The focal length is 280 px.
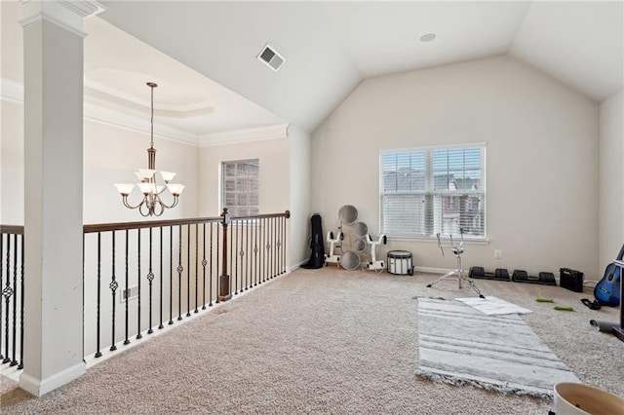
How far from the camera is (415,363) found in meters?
1.95

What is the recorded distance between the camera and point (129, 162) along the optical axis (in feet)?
14.0

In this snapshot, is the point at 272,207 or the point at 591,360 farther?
the point at 272,207

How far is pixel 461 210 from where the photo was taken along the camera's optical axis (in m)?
4.40

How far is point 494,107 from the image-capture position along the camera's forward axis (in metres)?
4.18

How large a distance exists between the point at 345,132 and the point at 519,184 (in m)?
2.76

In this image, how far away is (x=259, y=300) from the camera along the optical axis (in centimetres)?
323

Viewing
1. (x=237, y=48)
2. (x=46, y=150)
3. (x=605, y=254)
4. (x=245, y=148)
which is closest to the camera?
(x=46, y=150)

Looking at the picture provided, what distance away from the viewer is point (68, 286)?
1754 mm

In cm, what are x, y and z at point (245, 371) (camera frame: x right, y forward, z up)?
(-44, 186, -108)

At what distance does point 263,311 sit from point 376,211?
270cm

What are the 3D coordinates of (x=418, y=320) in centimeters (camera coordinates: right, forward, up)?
(102, 270, -108)

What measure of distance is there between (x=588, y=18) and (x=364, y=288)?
361 centimetres

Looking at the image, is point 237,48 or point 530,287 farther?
point 530,287

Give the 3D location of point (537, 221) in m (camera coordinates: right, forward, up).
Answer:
(3.18, 3.99, -0.20)

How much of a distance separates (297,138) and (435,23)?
2467 mm

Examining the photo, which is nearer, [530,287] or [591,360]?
[591,360]

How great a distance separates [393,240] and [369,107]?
2.31 metres

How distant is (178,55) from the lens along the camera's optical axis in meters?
2.64

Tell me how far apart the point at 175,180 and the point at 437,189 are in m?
4.48

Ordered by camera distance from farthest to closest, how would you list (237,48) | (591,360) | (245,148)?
(245,148), (237,48), (591,360)

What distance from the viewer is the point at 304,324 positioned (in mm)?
2584

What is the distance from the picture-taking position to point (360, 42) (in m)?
3.79
